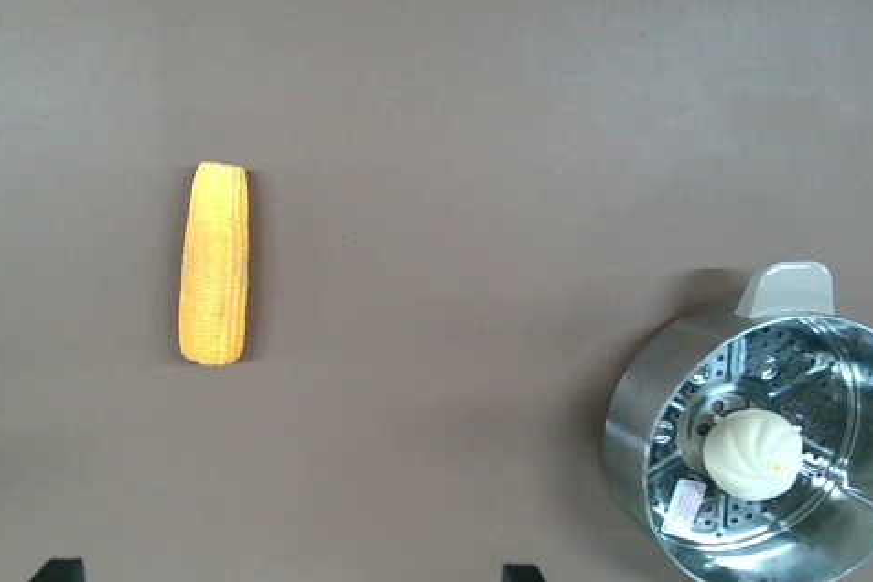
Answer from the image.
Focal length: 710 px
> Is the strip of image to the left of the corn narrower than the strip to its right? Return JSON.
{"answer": "yes"}
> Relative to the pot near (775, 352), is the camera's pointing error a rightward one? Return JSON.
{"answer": "no"}
